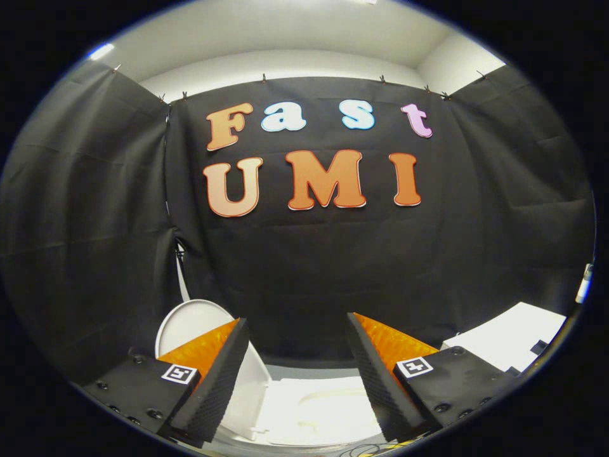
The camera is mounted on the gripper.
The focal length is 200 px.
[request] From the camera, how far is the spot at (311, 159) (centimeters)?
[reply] 98.3
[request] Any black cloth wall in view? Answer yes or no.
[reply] yes
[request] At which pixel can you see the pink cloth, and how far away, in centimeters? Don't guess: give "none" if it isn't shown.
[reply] none
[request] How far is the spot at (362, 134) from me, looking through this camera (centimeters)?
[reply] 96.0
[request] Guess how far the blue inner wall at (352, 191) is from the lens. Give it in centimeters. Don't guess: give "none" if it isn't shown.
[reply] none
